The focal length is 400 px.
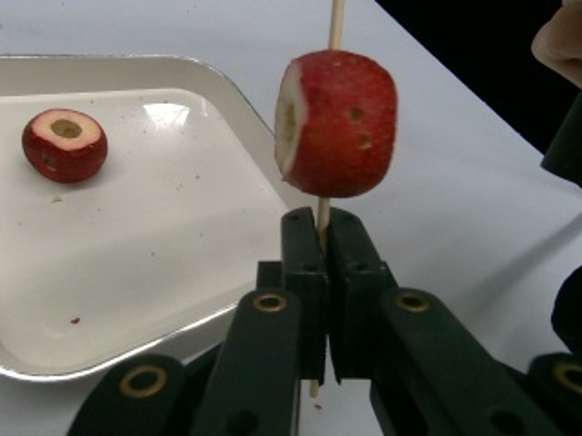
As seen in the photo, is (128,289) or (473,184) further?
(473,184)

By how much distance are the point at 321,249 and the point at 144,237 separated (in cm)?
10.3

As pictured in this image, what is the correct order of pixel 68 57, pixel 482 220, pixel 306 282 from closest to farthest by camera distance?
pixel 306 282, pixel 68 57, pixel 482 220

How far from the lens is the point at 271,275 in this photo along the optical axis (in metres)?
0.087

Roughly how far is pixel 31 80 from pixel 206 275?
0.416 ft

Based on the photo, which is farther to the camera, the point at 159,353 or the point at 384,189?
the point at 384,189

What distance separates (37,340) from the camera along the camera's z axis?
12.5cm

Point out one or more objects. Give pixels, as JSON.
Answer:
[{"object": "thin wooden skewer", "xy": [335, 22]}]

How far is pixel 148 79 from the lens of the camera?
0.720 ft

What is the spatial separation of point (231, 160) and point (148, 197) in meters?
0.054

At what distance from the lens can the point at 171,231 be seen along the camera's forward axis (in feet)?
0.565

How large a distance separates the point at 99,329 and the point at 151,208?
5.9cm

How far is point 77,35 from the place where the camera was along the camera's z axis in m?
0.231

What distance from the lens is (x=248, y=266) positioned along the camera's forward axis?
178mm

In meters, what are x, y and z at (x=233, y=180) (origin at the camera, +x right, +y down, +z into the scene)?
(-0.030, -0.020, 0.207)

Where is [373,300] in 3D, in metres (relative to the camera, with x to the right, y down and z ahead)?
(0.016, 0.016, 0.075)

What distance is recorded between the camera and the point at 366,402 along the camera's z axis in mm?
164

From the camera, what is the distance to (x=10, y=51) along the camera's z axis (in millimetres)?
200
